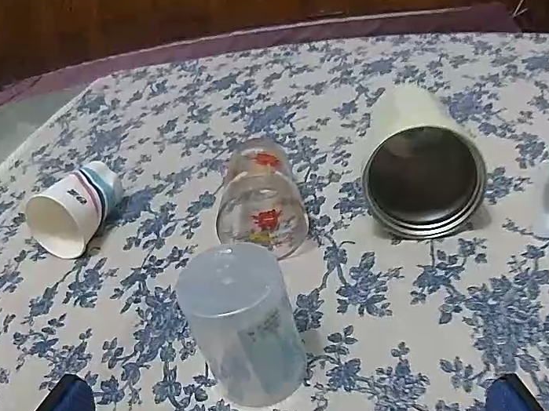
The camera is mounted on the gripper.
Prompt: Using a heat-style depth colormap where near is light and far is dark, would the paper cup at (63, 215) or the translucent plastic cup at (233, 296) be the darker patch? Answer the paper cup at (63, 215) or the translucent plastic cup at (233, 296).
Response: the paper cup

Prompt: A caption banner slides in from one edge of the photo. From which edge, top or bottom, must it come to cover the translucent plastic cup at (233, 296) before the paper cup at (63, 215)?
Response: bottom

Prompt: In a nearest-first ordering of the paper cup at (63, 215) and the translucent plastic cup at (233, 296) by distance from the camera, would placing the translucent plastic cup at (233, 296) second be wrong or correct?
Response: wrong

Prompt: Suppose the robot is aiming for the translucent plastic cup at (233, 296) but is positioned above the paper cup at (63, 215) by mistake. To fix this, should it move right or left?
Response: right

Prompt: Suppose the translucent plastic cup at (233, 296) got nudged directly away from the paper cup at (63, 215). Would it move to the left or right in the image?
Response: right

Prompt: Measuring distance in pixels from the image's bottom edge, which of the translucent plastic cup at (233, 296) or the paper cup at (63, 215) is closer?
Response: the translucent plastic cup

